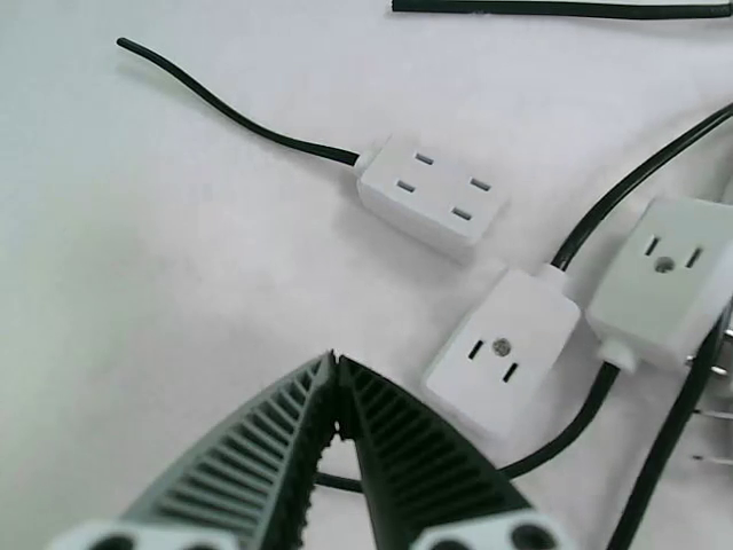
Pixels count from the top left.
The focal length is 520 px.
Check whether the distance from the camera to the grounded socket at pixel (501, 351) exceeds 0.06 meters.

yep

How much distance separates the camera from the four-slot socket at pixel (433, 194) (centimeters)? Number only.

15.5

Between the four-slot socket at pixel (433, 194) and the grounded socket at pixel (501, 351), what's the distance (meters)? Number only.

0.049

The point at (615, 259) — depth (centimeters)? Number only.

14.6

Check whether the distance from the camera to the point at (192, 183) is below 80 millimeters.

nope

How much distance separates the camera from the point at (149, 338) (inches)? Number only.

6.8

